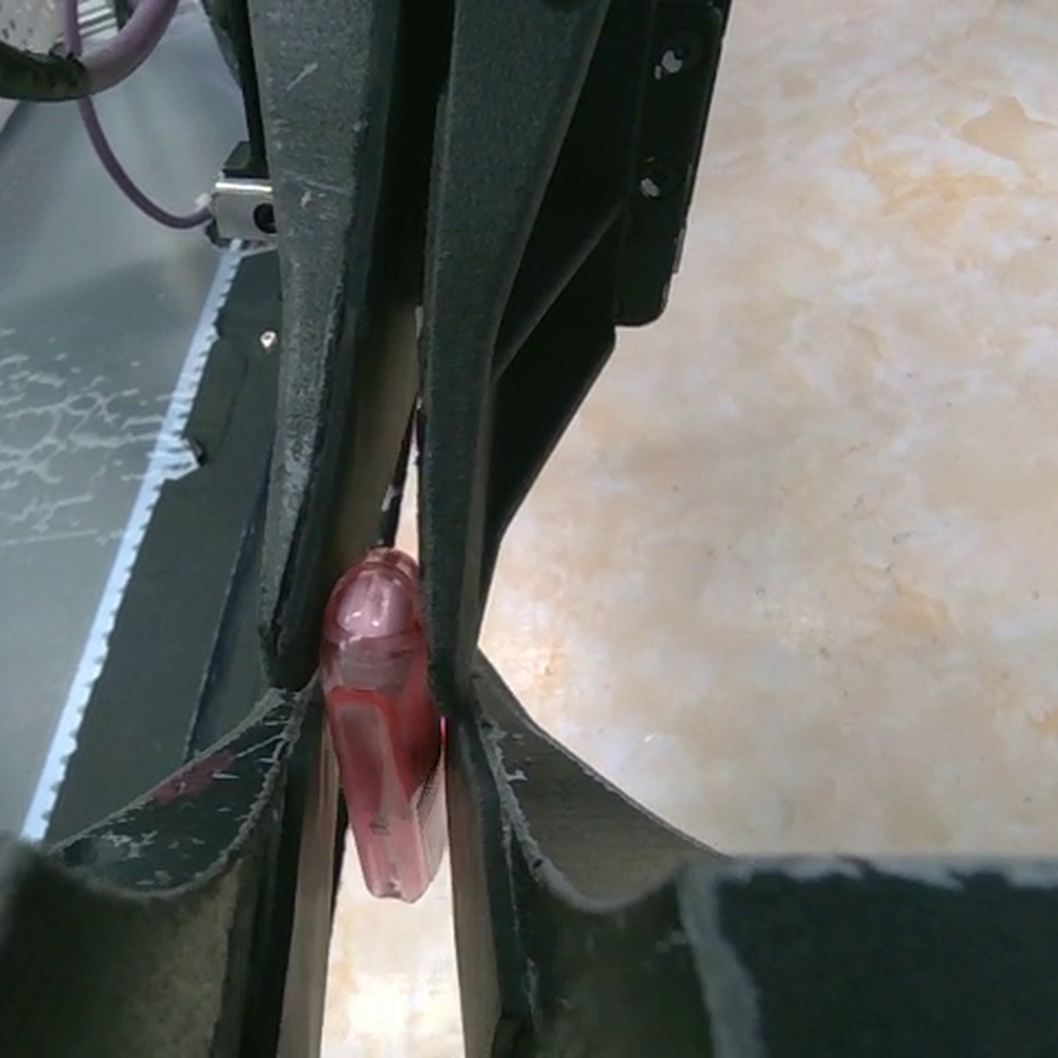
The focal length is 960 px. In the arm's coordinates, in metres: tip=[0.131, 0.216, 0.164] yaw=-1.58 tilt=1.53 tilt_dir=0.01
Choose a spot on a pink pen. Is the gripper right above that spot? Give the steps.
Pink pen: at (375, 693)
Spot straight below the gripper: (587, 930)
Gap right in the picture ≈ 0.010 m, ignoring height (the point only appears left of the landing spot because of the viewpoint)
Gap up in the picture ≈ -0.023 m, ignoring height (the point only appears above the landing spot because of the viewpoint)
Picture right, in the arm's axes = (cos(yaw), sin(yaw)) = (cos(-1.58), sin(-1.58)) = (-0.009, -1.000)
Picture up, in the arm's axes = (-sin(yaw), cos(yaw)) = (1.000, -0.009)
Move = gap right * picture right + gap up * picture up = 0.010 * (-0.009, -1.000) + (-0.023) * (1.000, -0.009) = (-0.023, -0.010) m
New position = tip + move = (0.131, 0.216) + (-0.023, -0.010) = (0.108, 0.206) m
Distance to move = sqrt((-0.023)^2 + (-0.010)^2) = 0.025 m
Lined up (within 0.02 m)? 0.025 >= 0.02, so no
